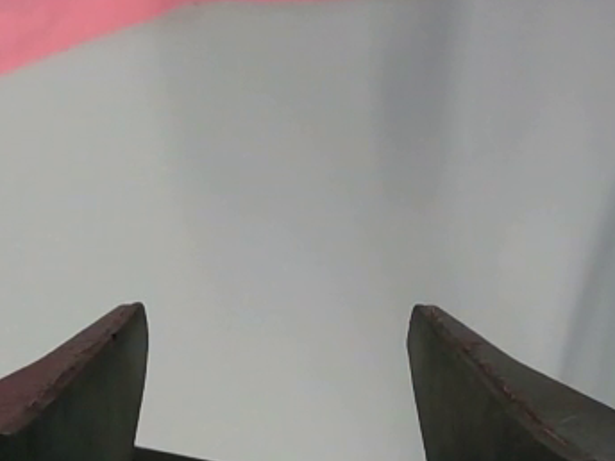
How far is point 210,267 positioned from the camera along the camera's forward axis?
1.152ft

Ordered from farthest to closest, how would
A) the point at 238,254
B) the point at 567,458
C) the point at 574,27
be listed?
the point at 238,254 → the point at 574,27 → the point at 567,458

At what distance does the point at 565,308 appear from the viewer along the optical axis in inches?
12.35

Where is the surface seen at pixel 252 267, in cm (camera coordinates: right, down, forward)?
(-2.7, 1.8, 34.5)

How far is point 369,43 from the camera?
30.2 centimetres

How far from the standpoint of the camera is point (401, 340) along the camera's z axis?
1.105 feet

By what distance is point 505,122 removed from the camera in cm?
29.8

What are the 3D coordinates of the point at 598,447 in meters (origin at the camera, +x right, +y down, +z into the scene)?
(0.031, 0.024, 0.076)

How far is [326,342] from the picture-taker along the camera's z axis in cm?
34.7

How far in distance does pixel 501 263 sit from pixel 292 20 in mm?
141

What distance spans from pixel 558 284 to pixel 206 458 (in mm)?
210

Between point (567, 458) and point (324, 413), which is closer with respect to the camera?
point (567, 458)

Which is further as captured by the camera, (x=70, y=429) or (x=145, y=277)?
(x=145, y=277)

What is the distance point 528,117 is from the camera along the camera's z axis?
0.29 metres

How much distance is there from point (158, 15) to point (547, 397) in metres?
0.27

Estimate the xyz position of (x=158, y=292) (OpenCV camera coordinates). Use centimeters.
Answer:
(-7.8, 3.2, 36.3)

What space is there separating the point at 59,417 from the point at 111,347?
0.03 meters

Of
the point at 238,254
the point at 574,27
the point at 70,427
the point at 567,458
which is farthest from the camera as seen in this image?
the point at 238,254

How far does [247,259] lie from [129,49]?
0.12 metres

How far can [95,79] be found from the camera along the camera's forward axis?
33.9 centimetres

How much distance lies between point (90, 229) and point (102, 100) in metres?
0.07

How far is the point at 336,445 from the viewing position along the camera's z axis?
1.189 ft
